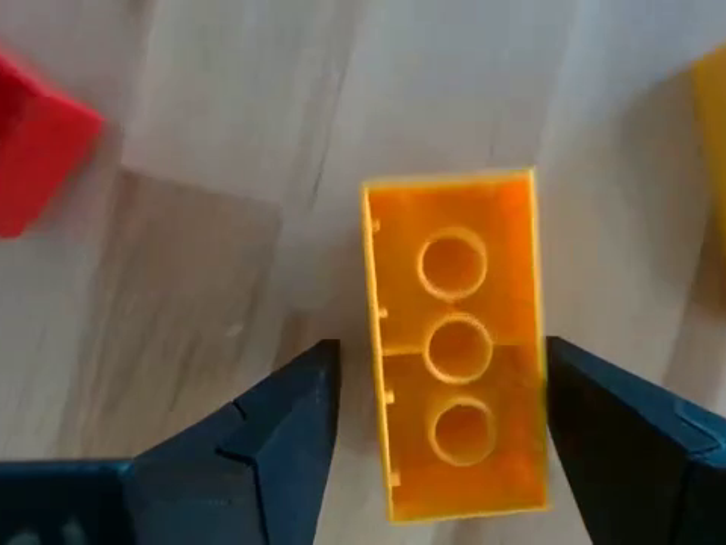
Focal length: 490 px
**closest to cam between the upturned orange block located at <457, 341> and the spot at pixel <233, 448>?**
The spot at pixel <233, 448> is nearer the lens.

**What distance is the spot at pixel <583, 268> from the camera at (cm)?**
Depth: 11.4 centimetres.

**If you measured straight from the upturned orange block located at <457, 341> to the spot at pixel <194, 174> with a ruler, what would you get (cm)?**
About 7.0 centimetres.

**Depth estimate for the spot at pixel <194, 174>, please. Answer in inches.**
Maybe 4.5 inches.

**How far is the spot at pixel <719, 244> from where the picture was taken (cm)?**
That's 11.2 centimetres.

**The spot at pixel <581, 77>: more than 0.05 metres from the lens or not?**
Yes.

